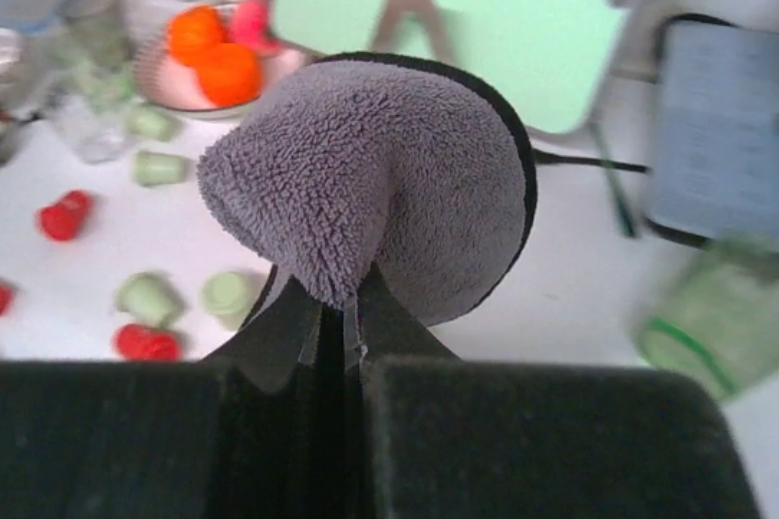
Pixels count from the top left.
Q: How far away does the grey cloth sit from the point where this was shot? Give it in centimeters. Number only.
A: 12.5
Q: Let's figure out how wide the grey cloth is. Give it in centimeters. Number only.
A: 8.2
